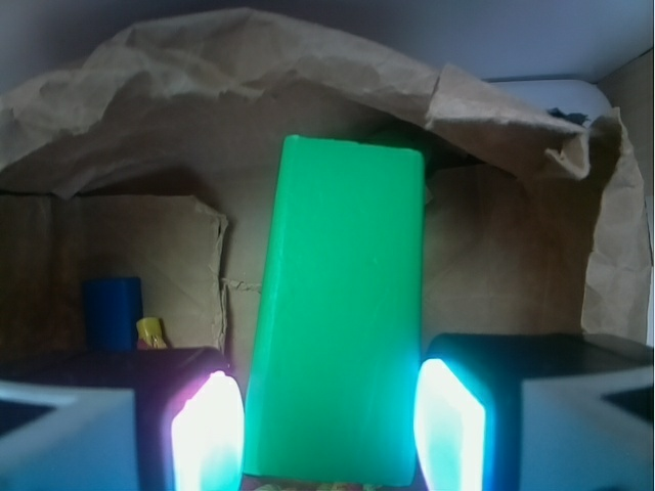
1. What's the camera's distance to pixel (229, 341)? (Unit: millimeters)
Approximately 203 mm.
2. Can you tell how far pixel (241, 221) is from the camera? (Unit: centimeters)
Maybe 20.5 cm.
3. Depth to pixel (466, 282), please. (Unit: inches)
Looks like 7.6 in.
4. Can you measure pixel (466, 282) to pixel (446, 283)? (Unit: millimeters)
It's about 11 mm.
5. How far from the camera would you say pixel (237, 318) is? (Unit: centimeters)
Estimated at 20.3 cm.
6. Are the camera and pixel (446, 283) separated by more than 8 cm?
yes
